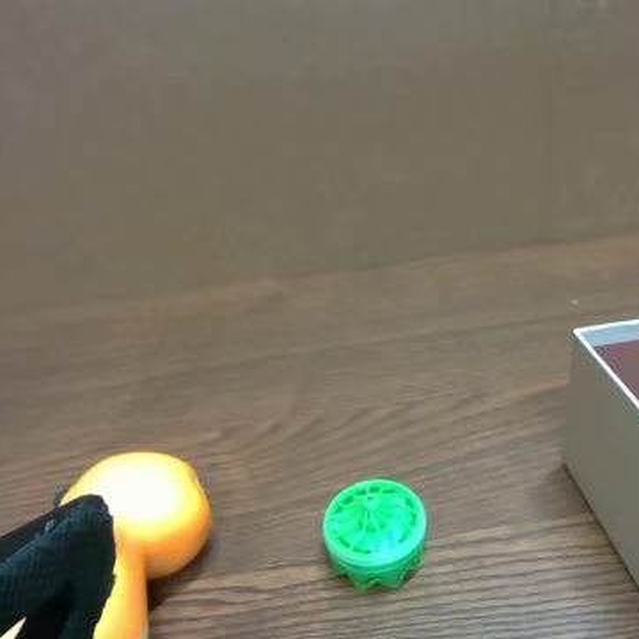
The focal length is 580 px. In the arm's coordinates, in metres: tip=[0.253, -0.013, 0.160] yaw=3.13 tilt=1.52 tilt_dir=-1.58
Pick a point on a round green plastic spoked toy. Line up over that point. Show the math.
Round green plastic spoked toy: pixel (373, 515)
Spot straight below the gripper: below the picture
Offset right in the picture ≈ -0.022 m
Offset up in the picture ≈ 0.138 m
Picture right, in the arm's axes = (cos(yaw), sin(yaw)) = (cos(3.13), sin(3.13)) = (-1.000, 0.012)
Picture up, in the arm's axes = (-sin(yaw), cos(yaw)) = (-0.012, -1.000)
Move = offset right · picture right + offset up · picture up = -0.022 · (-1.000, 0.012) + 0.138 · (-0.012, -1.000) = (0.020, -0.138) m
Goal = tip + move = (0.253, -0.013) + (0.020, -0.138) = (0.273, -0.151) m
Length of the move = √(0.020² + (-0.138)²) = 0.139 m
Lined up before moving (within 0.02 m)? 0.139 ≥ 0.02, so no
